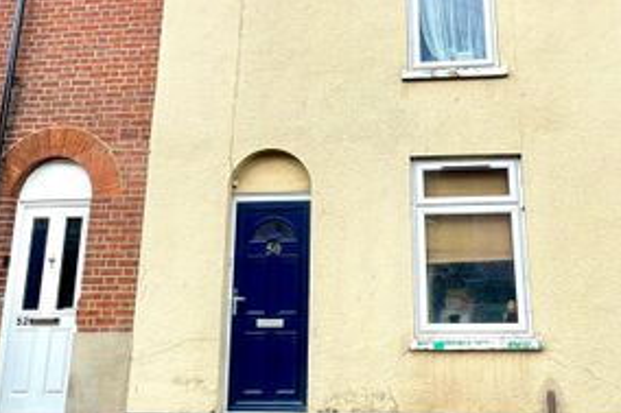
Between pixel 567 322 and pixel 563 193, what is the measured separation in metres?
1.28

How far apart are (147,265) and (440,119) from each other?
353 centimetres

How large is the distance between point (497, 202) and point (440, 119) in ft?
3.52

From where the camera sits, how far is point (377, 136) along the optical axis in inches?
277

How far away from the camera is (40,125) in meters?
8.00

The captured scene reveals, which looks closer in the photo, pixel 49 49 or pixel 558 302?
pixel 558 302

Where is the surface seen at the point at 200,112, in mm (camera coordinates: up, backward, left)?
(1096, -7557, 1224)

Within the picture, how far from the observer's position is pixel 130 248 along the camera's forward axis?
751cm

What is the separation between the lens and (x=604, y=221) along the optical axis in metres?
6.37

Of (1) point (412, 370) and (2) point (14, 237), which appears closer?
(1) point (412, 370)

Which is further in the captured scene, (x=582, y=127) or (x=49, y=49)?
(x=49, y=49)

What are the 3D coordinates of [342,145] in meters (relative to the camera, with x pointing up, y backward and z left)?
(0.69, -7.11, -0.37)

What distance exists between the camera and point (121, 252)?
7.53 metres

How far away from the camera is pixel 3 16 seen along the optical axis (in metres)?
8.40

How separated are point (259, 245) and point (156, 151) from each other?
1.60 m

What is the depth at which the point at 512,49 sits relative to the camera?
685cm

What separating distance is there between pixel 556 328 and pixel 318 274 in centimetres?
246

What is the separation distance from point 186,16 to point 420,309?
4353 mm

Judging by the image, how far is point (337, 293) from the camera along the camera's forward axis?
6.92m

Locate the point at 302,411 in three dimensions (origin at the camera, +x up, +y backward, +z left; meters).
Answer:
(-2.05, -6.98, 0.04)

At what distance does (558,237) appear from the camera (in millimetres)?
6466
